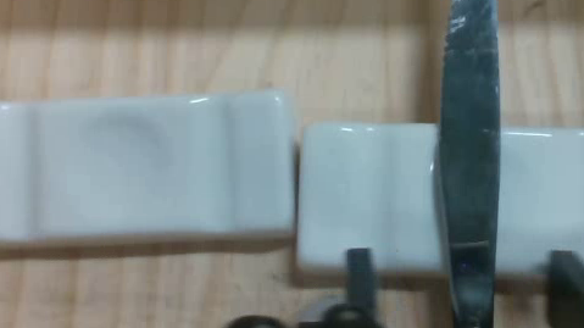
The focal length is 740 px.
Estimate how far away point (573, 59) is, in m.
0.250
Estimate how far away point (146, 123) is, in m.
0.229
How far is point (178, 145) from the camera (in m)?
0.228
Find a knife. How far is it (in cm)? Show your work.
Position in the image: (468, 105)
Edge pixels: (439, 159), (499, 159)
Span in the image = 499 - 439 = 60 px
Physical span ≈ 1.7 cm
Depth = focal length * physical span / span in the image = 740 * 1.7 / 60 = 21.0 cm
